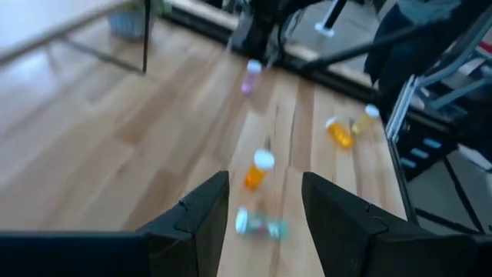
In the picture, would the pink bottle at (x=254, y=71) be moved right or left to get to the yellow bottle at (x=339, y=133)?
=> Right.
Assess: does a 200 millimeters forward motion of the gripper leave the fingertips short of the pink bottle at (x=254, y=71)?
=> Yes.
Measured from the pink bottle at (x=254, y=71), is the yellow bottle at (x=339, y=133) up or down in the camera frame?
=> Down.
